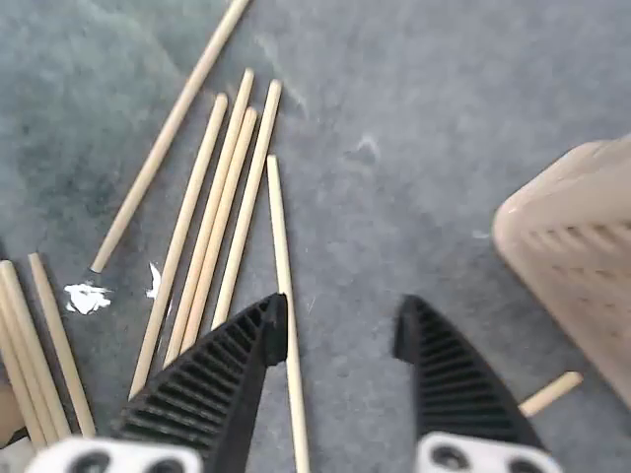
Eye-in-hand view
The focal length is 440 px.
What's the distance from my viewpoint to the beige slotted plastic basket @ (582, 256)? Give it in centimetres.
14.5 cm.
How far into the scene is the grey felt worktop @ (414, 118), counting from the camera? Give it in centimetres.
21.2 cm.
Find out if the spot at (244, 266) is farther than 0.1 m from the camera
Yes.
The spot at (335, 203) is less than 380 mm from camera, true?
Yes.
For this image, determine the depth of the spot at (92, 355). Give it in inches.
8.4 in.
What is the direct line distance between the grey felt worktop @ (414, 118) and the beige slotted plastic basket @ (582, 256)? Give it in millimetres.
100 mm.
